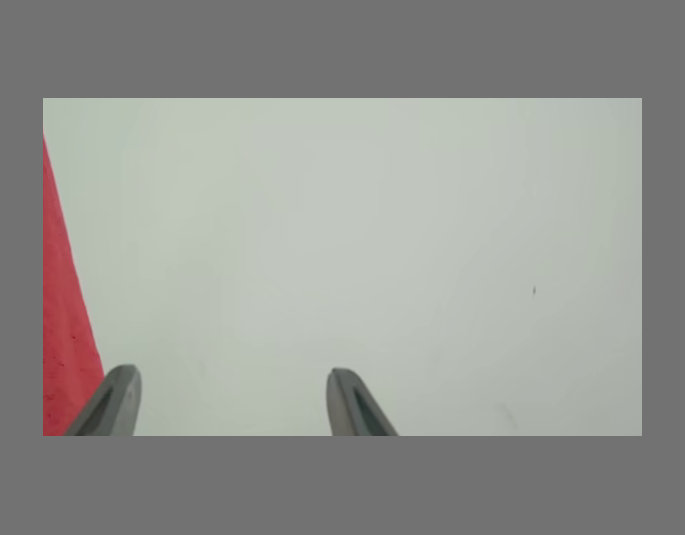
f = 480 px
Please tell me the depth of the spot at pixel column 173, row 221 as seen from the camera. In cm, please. That's 70.4 cm.
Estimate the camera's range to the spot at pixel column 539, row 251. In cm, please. 63.4 cm from the camera.
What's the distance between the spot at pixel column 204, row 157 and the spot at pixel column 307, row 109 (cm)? About 15.9 cm.
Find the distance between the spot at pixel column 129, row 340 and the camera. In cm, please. About 72.0 cm from the camera.
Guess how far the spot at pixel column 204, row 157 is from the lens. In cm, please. The depth is 69.4 cm.
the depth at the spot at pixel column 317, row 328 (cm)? 67.5 cm from the camera.
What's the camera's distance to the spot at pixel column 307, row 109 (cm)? Roughly 67.2 cm.
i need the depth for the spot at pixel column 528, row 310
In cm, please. Looks like 63.7 cm.
